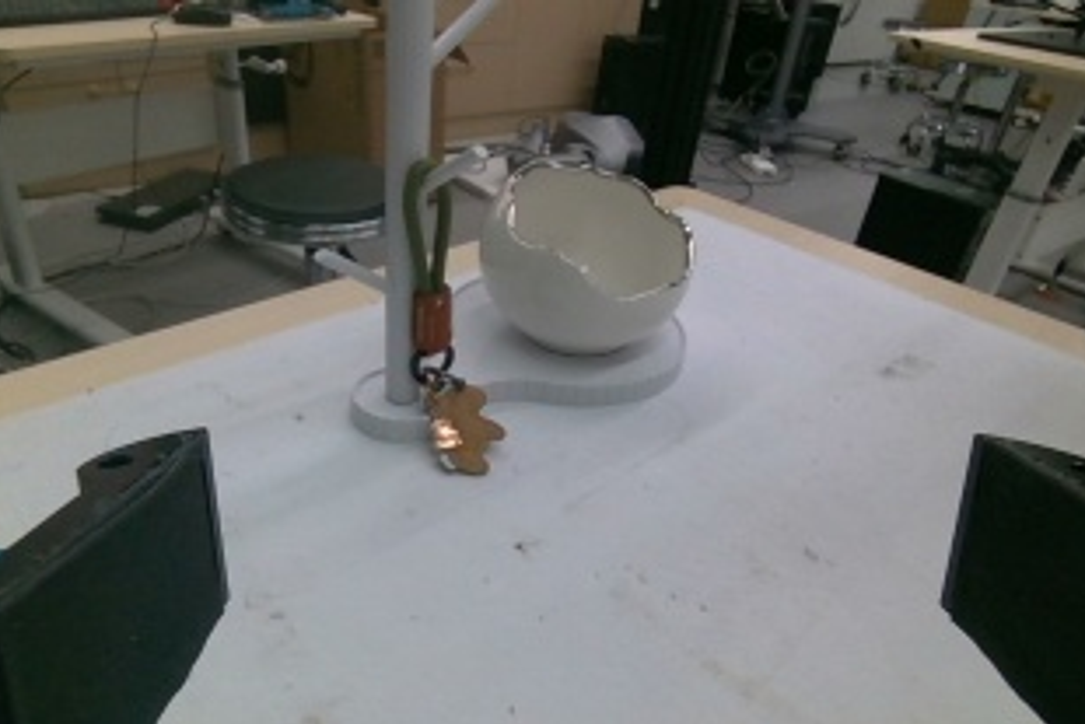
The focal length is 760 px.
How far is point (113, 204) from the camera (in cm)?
216.7
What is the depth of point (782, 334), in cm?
57.6
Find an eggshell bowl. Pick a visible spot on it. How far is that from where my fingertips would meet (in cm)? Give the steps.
Where the fingertips would meet: at (576, 462), depth ≈ 11.2 cm
Eggshell bowl: at (582, 306), depth ≈ 44.0 cm
Forward = object depth - fingertip depth = 44.0 - 11.2 = 32.8 cm
Right of the fingertips ≈ 3.5 cm
Down from the fingertips ≈ -7.1 cm
Distance = sqrt(forward^2 + right^2 + down^2) = sqrt(32.8^2 + 3.5^2 + (-7.1)^2) = 33.7 cm
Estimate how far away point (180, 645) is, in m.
0.077
